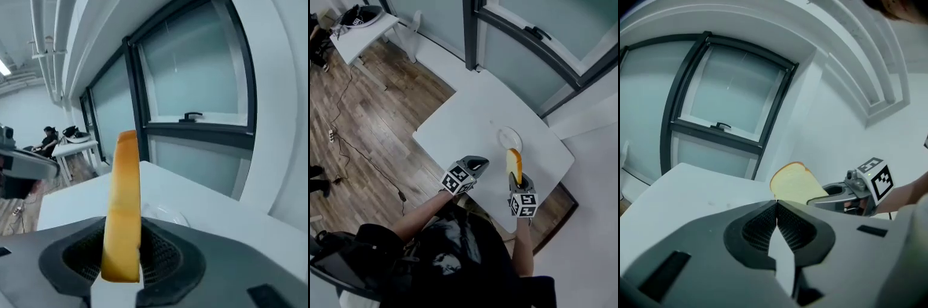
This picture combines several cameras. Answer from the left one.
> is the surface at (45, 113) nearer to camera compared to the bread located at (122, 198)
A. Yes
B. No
B.
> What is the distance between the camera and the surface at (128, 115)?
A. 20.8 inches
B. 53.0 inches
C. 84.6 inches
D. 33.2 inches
B.
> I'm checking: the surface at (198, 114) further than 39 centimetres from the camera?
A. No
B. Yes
B.
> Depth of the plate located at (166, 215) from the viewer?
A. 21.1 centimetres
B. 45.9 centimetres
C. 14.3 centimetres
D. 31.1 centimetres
D.
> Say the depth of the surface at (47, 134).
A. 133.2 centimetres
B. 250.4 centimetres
B.
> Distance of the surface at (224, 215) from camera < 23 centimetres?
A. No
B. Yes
A.
